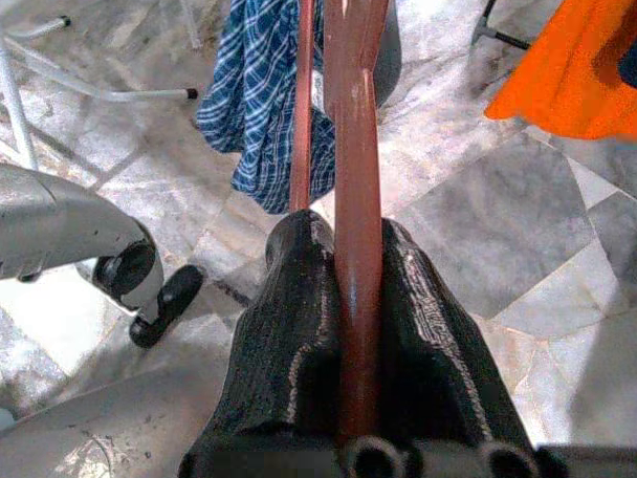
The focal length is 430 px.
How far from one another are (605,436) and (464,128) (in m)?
0.685

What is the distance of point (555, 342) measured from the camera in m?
0.830

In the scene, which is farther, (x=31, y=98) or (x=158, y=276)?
(x=31, y=98)

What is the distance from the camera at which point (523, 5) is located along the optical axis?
1.167 m

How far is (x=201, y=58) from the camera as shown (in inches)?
43.53

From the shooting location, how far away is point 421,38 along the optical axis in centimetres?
112.1

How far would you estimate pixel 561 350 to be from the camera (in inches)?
32.50

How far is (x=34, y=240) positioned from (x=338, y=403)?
0.389m

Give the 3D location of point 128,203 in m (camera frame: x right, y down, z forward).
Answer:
(-0.429, -0.080, 0.942)

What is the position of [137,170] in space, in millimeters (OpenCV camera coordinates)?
(-421, -161, 972)

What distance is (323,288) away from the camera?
66 mm

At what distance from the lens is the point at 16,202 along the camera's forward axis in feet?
1.112

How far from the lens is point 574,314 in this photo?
84.8 centimetres

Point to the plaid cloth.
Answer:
(256, 88)

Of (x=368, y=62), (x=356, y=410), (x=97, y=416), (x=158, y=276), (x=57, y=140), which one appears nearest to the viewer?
(x=356, y=410)

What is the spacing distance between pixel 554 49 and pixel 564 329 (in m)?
0.532

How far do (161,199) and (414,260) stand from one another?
95.2 centimetres

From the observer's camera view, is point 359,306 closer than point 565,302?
Yes
